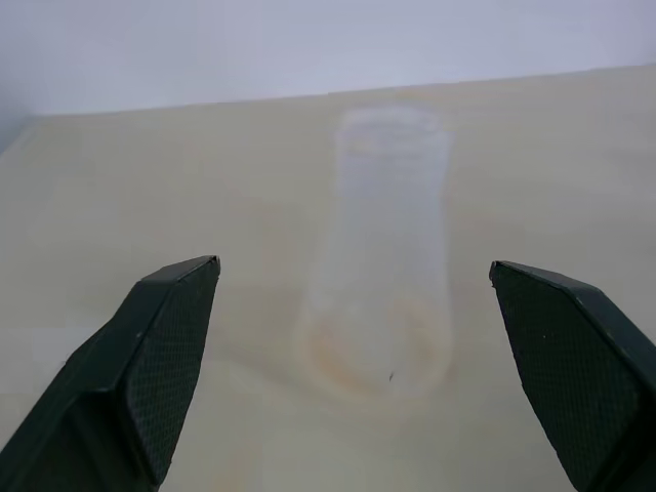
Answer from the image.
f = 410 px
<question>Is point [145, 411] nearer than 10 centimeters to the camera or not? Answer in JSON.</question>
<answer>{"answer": true}</answer>
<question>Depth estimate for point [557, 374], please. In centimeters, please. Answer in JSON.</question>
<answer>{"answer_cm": 7.3}</answer>
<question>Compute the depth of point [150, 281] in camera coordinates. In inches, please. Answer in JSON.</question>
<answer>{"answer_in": 2.9}</answer>
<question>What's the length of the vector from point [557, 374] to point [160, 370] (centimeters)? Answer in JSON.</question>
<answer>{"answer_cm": 7.0}</answer>
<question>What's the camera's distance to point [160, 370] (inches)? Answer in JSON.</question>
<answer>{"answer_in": 2.6}</answer>
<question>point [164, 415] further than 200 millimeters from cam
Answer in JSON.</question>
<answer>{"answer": false}</answer>
